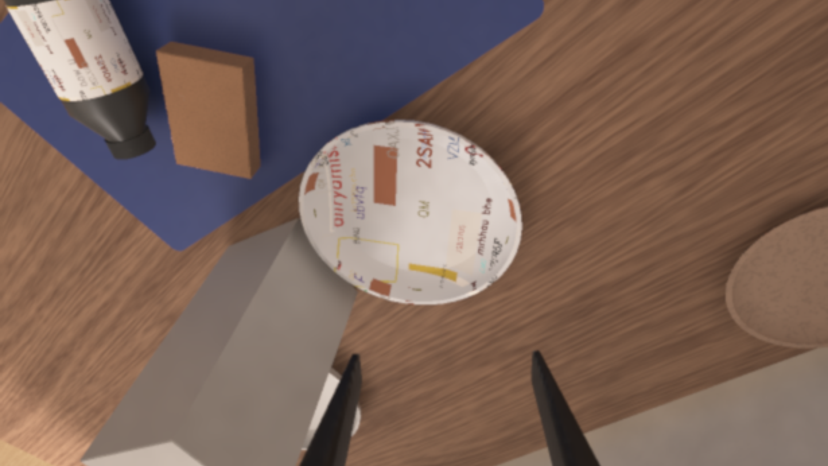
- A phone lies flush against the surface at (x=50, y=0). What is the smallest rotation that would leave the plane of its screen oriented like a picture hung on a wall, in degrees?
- approximately 56 deg
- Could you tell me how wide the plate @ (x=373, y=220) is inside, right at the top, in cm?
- approximately 16.1 cm
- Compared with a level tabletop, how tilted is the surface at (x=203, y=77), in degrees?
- approximately 0 deg
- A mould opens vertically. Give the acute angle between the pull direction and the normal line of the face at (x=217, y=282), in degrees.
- approximately 90 deg
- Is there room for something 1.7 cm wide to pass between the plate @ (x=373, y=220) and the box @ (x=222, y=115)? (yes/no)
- yes
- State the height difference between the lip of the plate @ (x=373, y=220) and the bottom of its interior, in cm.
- approximately 1.8 cm
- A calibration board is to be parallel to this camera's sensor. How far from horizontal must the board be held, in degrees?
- approximately 39 deg
